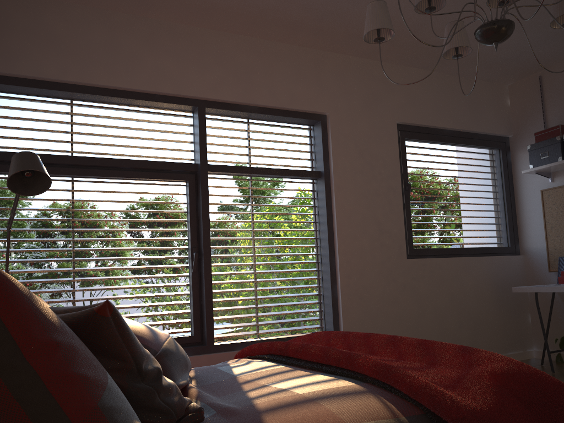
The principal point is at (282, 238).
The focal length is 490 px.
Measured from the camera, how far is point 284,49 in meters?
4.10

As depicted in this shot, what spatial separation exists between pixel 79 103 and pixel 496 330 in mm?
4266

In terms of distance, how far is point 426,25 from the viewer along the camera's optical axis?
393cm

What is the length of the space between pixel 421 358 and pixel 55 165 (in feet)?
9.04

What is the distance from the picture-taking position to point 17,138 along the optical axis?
331 cm

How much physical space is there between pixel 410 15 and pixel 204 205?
217cm

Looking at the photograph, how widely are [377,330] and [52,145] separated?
2.93 meters

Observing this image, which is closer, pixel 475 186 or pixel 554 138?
pixel 554 138

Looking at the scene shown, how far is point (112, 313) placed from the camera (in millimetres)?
1116

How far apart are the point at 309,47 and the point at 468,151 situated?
6.66 ft

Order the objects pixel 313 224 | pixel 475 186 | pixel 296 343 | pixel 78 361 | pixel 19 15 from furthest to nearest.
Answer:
pixel 475 186 > pixel 313 224 > pixel 19 15 > pixel 296 343 > pixel 78 361

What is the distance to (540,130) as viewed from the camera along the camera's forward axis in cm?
471

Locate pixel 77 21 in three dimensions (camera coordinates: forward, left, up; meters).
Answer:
(3.39, 1.42, 1.51)

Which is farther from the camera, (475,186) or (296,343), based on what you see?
(475,186)

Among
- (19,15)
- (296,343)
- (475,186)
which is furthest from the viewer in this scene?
(475,186)

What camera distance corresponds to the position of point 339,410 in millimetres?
1379

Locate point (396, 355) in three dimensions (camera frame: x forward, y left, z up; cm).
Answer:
(199, -47, -48)

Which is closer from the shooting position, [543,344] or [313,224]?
[313,224]

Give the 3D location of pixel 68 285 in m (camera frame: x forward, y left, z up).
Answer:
(3.35, 1.47, -0.32)

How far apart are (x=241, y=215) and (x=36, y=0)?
206 cm

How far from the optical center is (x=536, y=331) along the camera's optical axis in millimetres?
5015

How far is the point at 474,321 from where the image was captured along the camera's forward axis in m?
4.73

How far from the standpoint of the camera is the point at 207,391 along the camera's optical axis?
1836 millimetres
